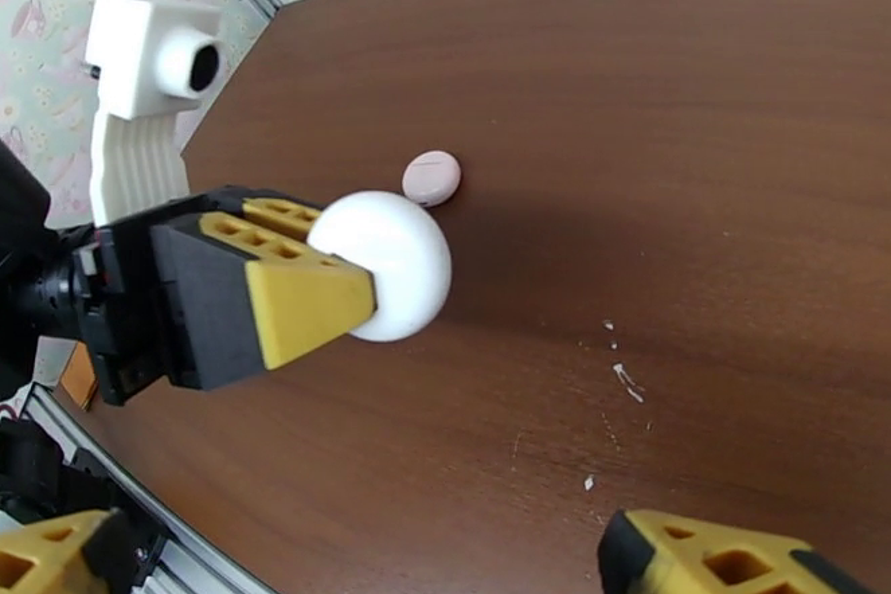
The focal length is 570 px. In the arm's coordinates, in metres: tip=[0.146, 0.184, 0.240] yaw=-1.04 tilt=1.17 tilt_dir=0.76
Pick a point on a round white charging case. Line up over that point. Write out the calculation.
Round white charging case: pixel (389, 260)
Going straight down, the gripper lands at: (591, 581)
Error right in the picture ≈ -0.018 m
Error up in the picture ≈ 0.093 m
Picture right, in the arm's axes = (cos(yaw), sin(yaw)) = (cos(-1.04), sin(-1.04)) = (0.506, -0.862)
Picture up, in the arm's axes = (-sin(yaw), cos(yaw)) = (0.862, 0.506)
Move = error right × picture right + error up × picture up = -0.018 × (0.506, -0.862) + 0.093 × (0.862, 0.506) = (0.071, 0.063) m
New position = tip + move = (0.146, 0.184) + (0.071, 0.063) = (0.217, 0.247) m
Distance to move = √(0.071² + 0.063²) = 0.095 m
Lined up to begin with (within 0.02 m)? 0.095 ≥ 0.02, so no
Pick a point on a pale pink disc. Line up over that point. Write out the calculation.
Pale pink disc: pixel (430, 176)
Going straight down, the gripper lands at: (591, 581)
Error right in the picture ≈ -0.068 m
Error up in the picture ≈ 0.310 m
Picture right, in the arm's axes = (cos(yaw), sin(yaw)) = (cos(-1.04), sin(-1.04)) = (0.506, -0.862)
Picture up, in the arm's axes = (-sin(yaw), cos(yaw)) = (0.862, 0.506)
Move = error right × picture right + error up × picture up = -0.068 × (0.506, -0.862) + 0.310 × (0.862, 0.506) = (0.233, 0.215) m
New position = tip + move = (0.146, 0.184) + (0.233, 0.215) = (0.379, 0.399) m
Distance to move = √(0.233² + 0.215²) = 0.317 m
Lined up to begin with (within 0.02 m)? 0.317 ≥ 0.02, so no
